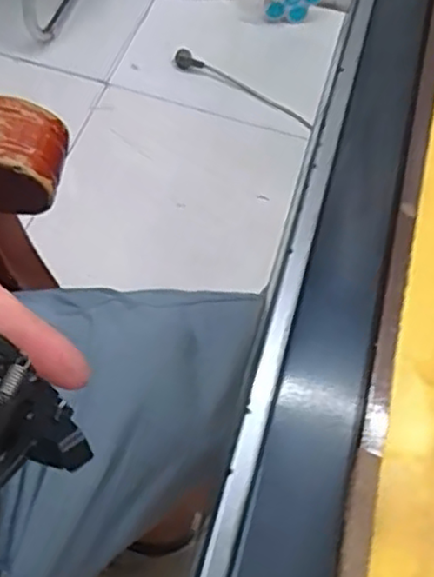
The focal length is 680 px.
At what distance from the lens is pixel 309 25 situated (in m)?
1.603

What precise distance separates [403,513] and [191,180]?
113.7 centimetres

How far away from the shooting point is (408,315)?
0.844 feet

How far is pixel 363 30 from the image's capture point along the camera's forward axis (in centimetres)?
36.6

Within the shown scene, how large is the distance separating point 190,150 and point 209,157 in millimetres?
40

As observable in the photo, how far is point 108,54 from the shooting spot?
164.5 centimetres

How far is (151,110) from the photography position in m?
1.420

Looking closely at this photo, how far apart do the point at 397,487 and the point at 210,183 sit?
1129 mm

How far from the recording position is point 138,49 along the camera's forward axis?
1509mm

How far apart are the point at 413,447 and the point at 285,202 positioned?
109.8 centimetres

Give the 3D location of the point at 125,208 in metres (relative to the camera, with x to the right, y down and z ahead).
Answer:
(-0.172, -0.148, 1.266)

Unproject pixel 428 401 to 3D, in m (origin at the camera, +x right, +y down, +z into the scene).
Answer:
(0.072, 0.039, 0.237)

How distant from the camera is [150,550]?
2.773ft

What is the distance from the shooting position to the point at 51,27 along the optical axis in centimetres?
149.7

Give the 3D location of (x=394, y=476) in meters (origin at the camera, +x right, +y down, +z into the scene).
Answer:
(0.057, 0.061, 0.222)

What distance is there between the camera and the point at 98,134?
134.4 centimetres

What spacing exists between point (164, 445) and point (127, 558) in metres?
0.538
